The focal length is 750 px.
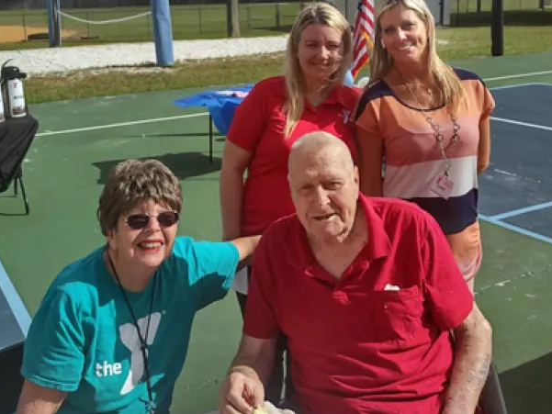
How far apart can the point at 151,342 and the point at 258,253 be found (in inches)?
18.2

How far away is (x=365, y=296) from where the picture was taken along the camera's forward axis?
2.39m

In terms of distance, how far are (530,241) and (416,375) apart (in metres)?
4.04

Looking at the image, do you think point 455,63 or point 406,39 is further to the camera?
point 455,63

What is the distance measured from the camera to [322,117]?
9.83ft

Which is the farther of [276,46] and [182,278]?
[276,46]

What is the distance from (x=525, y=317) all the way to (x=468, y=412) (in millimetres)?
2493

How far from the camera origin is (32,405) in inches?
86.9

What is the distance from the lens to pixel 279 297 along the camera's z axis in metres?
2.47

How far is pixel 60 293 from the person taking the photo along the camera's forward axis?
223 centimetres

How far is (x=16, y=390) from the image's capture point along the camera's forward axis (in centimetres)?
250

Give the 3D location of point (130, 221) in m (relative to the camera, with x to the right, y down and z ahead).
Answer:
(-0.44, 0.05, 2.30)

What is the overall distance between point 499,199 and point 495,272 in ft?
6.72

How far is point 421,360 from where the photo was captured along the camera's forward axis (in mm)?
2431

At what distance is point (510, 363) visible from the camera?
414 cm

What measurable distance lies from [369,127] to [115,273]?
118cm

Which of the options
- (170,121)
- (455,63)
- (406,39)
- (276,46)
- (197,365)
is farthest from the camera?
(276,46)

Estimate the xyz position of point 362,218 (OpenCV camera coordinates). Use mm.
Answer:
(287, 40, 2478)

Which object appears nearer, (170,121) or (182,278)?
(182,278)

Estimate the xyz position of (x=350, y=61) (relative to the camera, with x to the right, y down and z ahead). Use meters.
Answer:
(0.31, -0.60, 3.08)

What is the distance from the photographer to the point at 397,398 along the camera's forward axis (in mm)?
2405

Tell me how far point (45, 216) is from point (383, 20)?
4970 millimetres

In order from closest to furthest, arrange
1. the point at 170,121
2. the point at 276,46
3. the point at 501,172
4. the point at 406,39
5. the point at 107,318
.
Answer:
the point at 107,318, the point at 406,39, the point at 501,172, the point at 170,121, the point at 276,46
